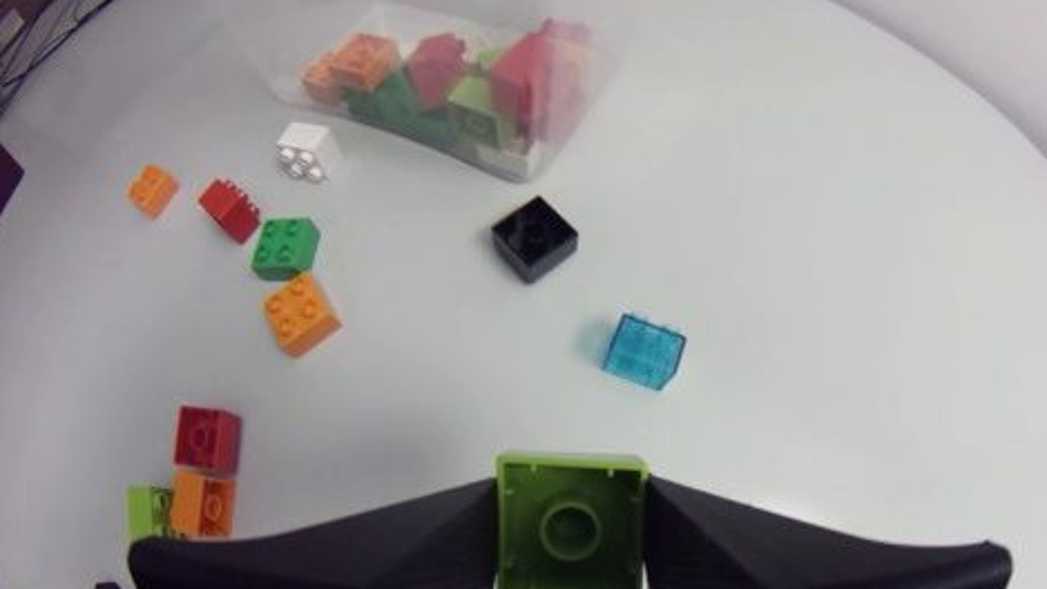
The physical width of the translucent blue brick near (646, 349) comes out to 31 mm.
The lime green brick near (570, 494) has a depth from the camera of 98 mm.
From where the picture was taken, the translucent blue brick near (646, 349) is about 224 mm away.
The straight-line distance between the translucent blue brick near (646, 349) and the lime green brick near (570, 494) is 133 mm.
